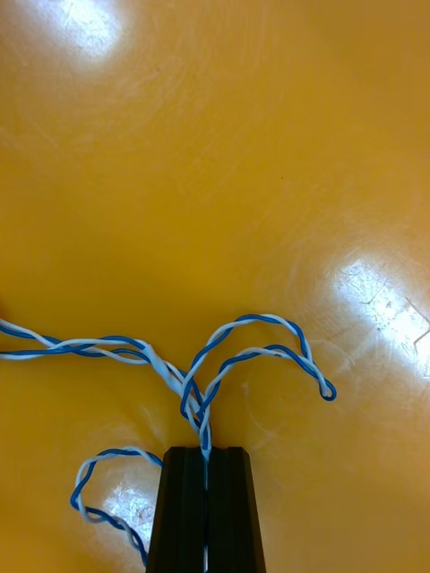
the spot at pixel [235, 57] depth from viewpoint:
8.4 cm
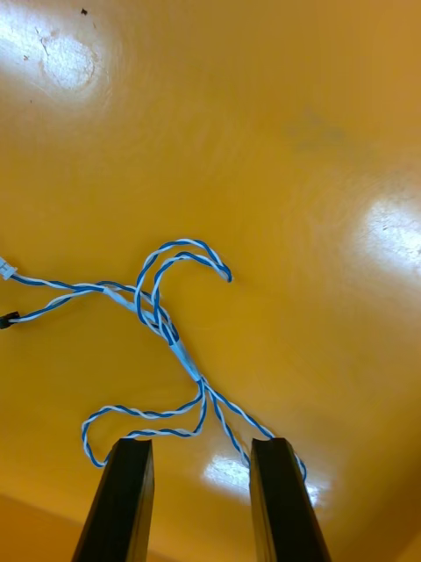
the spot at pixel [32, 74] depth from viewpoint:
11.8 cm
